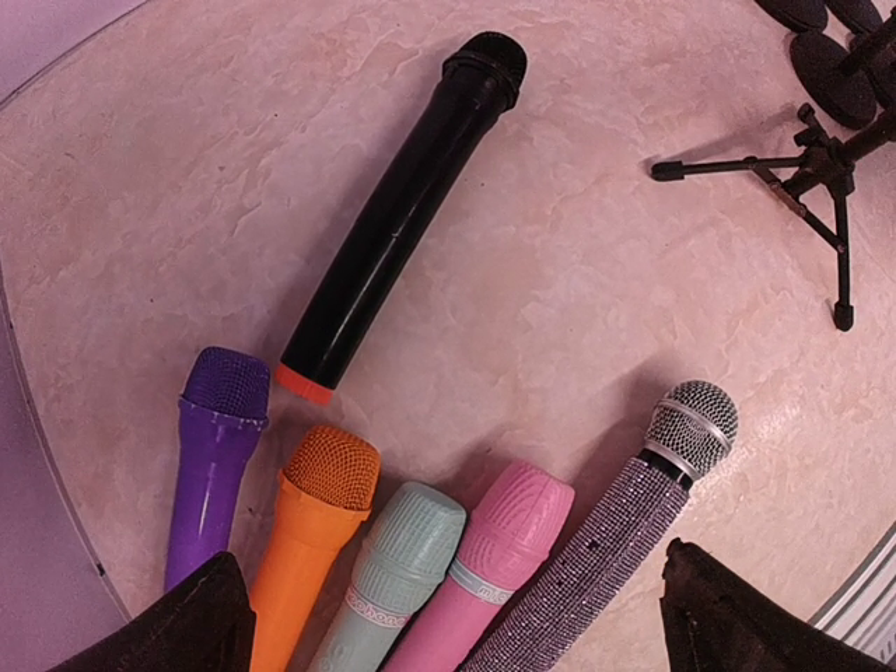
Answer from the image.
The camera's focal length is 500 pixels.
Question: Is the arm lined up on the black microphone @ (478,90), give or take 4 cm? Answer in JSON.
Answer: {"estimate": false}

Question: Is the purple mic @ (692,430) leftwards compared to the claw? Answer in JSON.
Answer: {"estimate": false}

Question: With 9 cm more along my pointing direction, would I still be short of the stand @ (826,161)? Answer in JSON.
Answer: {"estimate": true}

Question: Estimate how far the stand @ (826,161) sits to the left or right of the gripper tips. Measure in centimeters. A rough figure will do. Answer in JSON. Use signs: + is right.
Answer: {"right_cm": 25}

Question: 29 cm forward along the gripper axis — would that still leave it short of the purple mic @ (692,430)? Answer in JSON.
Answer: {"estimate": false}

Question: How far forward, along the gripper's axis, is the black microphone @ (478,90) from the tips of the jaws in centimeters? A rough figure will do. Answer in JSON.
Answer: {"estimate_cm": 23}

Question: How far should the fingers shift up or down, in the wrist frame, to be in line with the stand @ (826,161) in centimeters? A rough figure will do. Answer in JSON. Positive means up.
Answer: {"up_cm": 8}

